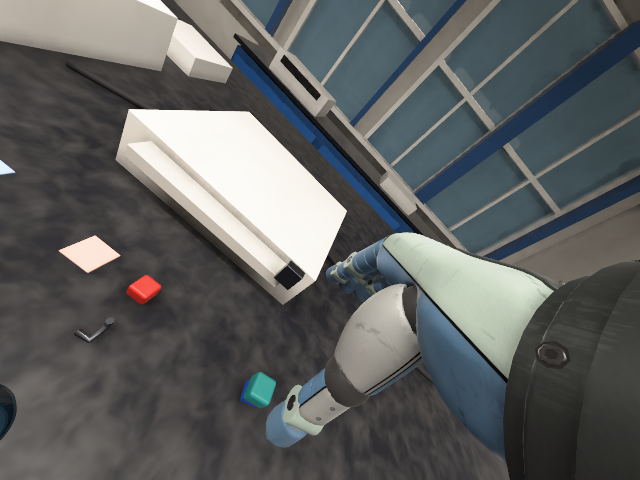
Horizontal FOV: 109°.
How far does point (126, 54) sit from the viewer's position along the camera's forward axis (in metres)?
0.69

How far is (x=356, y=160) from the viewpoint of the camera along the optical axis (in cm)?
252.5

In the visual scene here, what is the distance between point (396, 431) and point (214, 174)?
2.523 ft

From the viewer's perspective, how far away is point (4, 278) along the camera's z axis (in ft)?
0.98

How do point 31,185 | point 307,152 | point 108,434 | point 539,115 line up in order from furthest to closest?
point 539,115, point 307,152, point 31,185, point 108,434

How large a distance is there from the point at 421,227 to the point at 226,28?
3827 mm

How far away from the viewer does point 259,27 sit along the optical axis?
2.86 metres

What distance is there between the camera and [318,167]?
1.34m

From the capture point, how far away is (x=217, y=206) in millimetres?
472

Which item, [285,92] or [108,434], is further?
[285,92]

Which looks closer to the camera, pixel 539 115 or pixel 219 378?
pixel 219 378

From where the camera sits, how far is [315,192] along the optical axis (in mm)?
788

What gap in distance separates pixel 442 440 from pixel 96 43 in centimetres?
149.0

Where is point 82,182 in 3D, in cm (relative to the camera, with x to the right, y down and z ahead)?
(-44.7, -10.8, 43.0)

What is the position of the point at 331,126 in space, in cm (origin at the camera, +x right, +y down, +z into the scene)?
(13.5, -133.1, 268.4)

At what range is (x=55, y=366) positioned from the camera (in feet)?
0.94

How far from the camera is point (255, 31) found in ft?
10.31

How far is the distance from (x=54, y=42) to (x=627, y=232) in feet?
16.27

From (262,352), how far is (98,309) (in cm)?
28.1

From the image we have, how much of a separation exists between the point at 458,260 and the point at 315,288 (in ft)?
2.13

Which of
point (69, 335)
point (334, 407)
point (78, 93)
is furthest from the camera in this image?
point (78, 93)

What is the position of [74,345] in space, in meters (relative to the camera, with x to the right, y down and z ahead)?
(-0.328, 0.141, 0.306)

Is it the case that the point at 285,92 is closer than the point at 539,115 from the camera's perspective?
Yes
